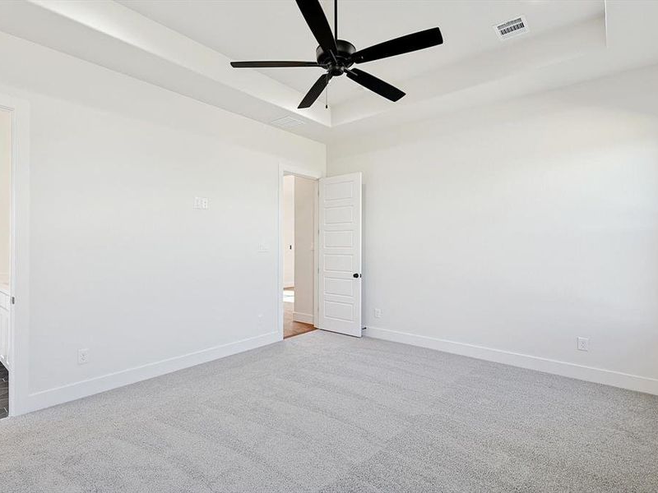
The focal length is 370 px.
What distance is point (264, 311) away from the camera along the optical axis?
4.82m

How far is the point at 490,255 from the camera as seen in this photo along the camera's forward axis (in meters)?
4.23

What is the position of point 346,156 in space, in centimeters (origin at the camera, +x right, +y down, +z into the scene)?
(26, -136, 556)

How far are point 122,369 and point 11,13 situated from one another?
2.90 meters

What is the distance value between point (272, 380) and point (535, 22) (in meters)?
3.93

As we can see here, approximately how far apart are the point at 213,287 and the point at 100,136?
1873 mm

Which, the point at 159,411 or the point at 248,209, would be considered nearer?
the point at 159,411

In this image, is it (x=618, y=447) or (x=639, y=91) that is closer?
(x=618, y=447)

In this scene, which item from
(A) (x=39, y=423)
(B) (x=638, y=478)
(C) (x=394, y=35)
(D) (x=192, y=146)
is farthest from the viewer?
(D) (x=192, y=146)

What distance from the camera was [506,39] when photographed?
130 inches

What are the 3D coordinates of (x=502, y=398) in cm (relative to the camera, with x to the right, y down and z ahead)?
(149, 131, 317)

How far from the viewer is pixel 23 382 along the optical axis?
2818 millimetres

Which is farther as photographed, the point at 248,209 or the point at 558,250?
the point at 248,209

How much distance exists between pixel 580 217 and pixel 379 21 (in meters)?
2.66

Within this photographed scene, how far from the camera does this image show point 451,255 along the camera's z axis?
4521 mm

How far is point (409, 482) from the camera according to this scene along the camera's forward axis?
204 cm

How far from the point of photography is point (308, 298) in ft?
20.2

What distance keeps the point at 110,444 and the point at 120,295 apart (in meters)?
1.41

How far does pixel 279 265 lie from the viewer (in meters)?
5.05

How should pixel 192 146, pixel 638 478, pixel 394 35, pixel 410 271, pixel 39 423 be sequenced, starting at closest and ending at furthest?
pixel 638 478, pixel 39 423, pixel 394 35, pixel 192 146, pixel 410 271

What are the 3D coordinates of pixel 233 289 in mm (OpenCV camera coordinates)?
(-1158, 521, 4436)

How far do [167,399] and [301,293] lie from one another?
3.34 m

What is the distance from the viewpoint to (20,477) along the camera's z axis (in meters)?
2.05
